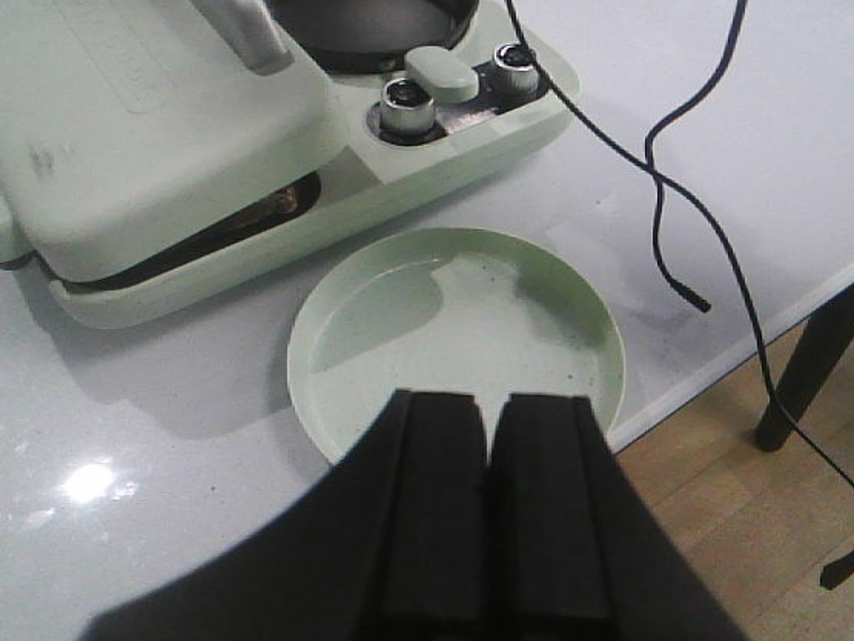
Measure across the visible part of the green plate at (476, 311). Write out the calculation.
True size ≈ 18.4 cm
Edge pixels: (288, 355), (612, 318)
Size in the image = √((612 − 288)² + (355 − 318)²) = 326 px
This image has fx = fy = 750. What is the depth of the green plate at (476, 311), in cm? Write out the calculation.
Distance = focal length × true size / size in the image = 750 × 18.4 / 326 = 42.3 cm
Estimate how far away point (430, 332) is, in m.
0.44
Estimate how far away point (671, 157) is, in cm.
56.7
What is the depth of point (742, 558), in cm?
117.0
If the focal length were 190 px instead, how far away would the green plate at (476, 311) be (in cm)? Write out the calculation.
Distance = focal length × true size / size in the image = 190 × 18.4 / 326 = 10.7 cm
